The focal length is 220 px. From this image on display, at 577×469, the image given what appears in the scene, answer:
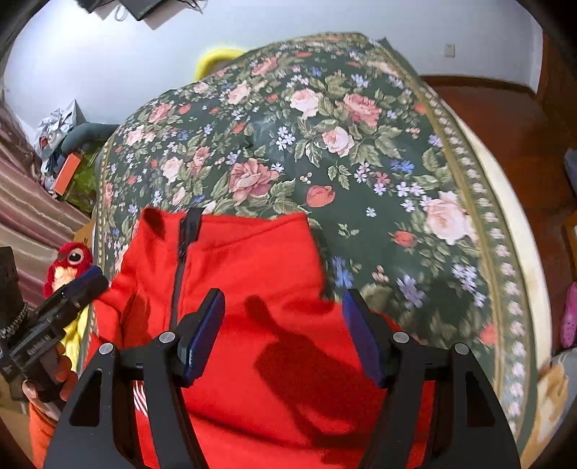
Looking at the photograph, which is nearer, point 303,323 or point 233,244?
point 303,323

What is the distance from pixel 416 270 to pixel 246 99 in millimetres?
341

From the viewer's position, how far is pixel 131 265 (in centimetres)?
22.3

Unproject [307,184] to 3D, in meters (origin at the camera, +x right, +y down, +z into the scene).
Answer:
(0.026, -0.054, 0.216)

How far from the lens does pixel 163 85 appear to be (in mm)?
930

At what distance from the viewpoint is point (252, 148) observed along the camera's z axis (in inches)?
9.68

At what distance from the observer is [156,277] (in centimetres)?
18.5

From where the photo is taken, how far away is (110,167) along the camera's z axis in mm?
386

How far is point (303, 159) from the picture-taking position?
0.740 feet

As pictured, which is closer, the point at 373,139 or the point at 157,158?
the point at 373,139

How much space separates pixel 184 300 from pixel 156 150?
0.34 meters

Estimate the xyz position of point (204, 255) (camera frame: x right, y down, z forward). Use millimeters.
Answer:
(-60, 13, 167)

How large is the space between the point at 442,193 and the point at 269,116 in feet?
0.71

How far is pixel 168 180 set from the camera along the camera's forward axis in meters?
0.35

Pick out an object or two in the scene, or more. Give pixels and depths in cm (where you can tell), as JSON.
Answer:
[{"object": "red plush toy", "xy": [69, 262]}, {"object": "dark zipper", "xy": [182, 260], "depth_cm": 17.4}]

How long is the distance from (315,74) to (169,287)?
31.6cm

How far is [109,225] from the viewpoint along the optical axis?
1.243 feet

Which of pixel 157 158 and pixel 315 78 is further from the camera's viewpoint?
pixel 157 158
